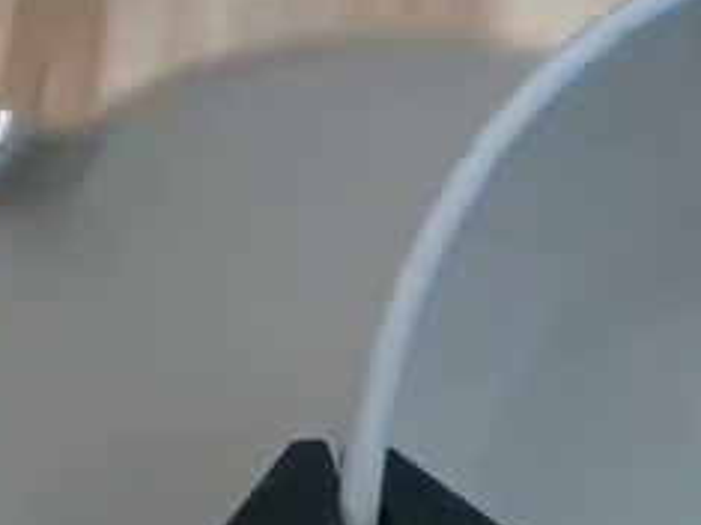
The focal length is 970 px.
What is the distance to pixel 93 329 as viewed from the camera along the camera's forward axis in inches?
9.88

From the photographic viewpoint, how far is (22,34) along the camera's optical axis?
11.58 inches

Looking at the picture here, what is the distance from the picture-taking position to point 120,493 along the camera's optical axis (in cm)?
23.1

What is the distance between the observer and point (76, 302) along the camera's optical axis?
0.253m

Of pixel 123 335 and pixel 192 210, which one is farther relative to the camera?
pixel 192 210

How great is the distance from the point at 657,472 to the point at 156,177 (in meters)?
0.177

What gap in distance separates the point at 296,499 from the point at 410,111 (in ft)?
0.799

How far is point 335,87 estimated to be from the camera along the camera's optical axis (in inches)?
12.47

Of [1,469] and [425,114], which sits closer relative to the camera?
[1,469]

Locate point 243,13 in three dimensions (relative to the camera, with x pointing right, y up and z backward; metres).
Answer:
(-0.036, 0.082, -0.324)

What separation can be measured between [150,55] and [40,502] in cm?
14.6

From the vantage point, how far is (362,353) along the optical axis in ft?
0.884

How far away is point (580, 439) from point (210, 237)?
0.513ft

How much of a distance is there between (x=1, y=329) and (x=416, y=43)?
0.172 meters

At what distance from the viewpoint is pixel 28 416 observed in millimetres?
234

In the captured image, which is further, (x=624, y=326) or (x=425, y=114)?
(x=425, y=114)

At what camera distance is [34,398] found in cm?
23.7

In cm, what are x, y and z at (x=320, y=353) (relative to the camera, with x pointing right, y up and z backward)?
(-0.9, -2.5, -26.6)

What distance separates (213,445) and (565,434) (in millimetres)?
125

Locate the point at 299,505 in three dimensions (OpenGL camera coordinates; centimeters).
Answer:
(-0.5, -2.2, -8.6)

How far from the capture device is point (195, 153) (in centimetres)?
28.8

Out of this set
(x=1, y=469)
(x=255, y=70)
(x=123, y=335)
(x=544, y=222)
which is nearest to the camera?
(x=544, y=222)

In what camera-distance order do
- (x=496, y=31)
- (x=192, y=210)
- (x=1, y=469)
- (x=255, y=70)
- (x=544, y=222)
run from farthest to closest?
(x=496, y=31) > (x=255, y=70) > (x=192, y=210) > (x=1, y=469) > (x=544, y=222)
